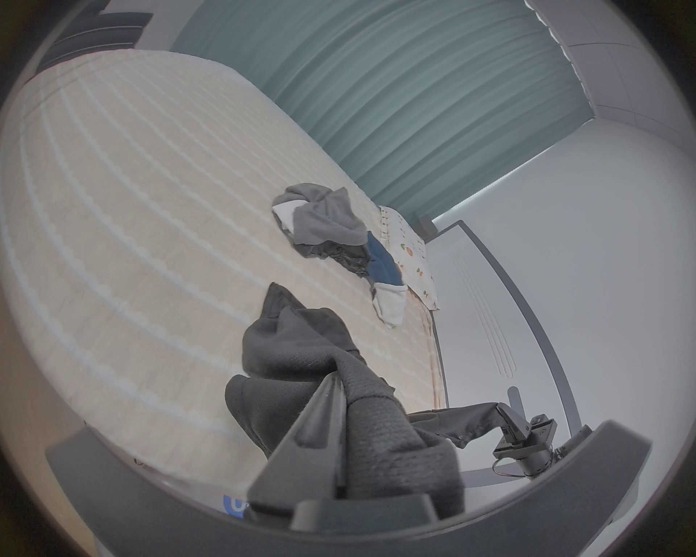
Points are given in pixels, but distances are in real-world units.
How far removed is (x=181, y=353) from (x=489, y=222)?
152.3 centimetres

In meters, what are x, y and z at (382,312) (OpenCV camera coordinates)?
(0.105, 0.103, 0.548)

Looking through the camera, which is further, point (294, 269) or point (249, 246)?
point (294, 269)

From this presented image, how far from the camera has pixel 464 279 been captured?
2.966 ft

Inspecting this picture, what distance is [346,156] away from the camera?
1372 mm

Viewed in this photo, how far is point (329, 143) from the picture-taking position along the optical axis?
4.315 feet

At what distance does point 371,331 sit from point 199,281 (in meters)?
0.411

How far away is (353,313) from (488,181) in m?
1.748

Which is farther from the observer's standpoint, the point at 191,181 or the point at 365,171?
the point at 365,171

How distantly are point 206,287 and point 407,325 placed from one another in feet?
2.176

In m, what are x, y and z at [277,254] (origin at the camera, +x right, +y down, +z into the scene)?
(-0.144, -0.048, 0.378)

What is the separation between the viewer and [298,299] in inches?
14.34

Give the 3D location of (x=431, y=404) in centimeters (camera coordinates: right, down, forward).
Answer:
(29.6, 44.4, 54.9)

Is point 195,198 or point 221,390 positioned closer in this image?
point 221,390

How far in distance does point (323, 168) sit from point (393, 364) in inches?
36.90

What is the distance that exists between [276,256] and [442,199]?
1662 millimetres

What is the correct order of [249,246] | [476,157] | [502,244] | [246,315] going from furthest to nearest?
[476,157]
[502,244]
[249,246]
[246,315]

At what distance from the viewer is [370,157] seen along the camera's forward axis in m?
1.357

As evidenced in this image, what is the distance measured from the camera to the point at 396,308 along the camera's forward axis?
21.40 inches

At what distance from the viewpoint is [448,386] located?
2.031 feet

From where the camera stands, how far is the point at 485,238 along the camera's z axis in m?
0.986

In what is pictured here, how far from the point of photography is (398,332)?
0.608 m

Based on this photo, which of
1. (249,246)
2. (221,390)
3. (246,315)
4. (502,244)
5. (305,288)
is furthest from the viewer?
(502,244)
